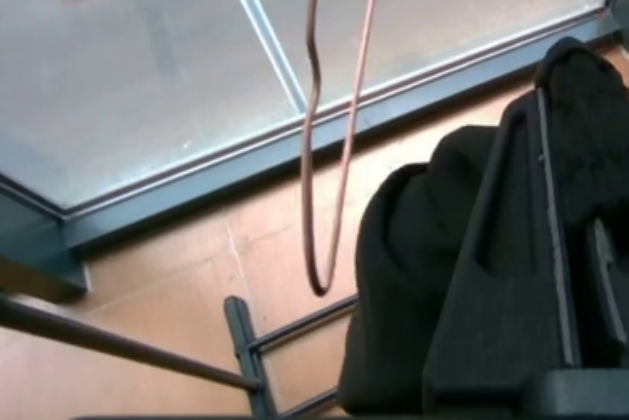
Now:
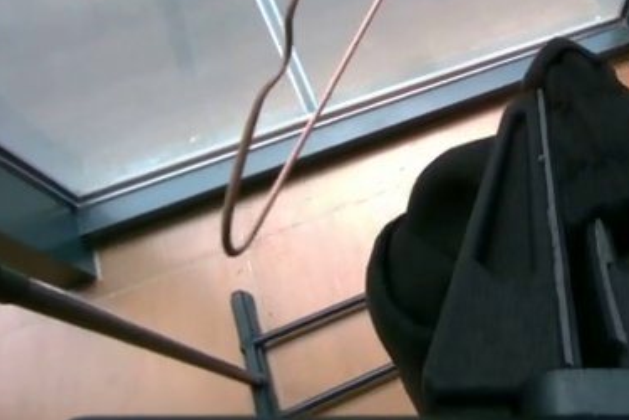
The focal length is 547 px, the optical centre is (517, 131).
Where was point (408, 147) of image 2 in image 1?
[397, 145]
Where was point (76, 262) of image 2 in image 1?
[65, 276]
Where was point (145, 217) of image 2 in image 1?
[134, 227]
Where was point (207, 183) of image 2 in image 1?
[199, 189]
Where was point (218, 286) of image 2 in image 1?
[211, 292]
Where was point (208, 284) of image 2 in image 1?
[200, 291]
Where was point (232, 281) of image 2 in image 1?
[224, 287]
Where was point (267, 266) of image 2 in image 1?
[259, 270]
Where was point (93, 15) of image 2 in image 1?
[74, 23]
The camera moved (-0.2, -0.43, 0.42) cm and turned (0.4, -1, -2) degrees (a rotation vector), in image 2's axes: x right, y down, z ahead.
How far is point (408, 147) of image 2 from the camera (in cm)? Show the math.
Same point in image 1: (397, 145)
Lens distortion: small
With the camera's turn undone = (397, 145) rotated by (-0.4, 1, 2) degrees = (406, 145)
Parallax in x = 406 - 408 = -2 px, too small to triangulate
Depth ≈ 127.3 cm
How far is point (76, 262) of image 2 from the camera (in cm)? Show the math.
Same point in image 1: (65, 276)
Lens distortion: too large to triangulate
Depth ≈ 98.9 cm
